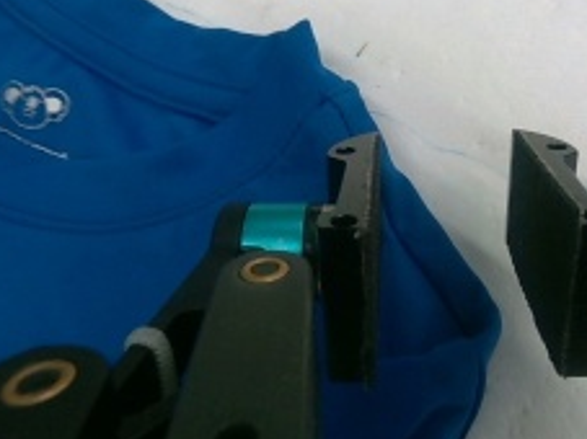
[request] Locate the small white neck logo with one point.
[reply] (34,104)
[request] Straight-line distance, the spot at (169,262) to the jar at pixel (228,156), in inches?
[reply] no jar in view
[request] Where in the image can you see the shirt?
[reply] (102,213)
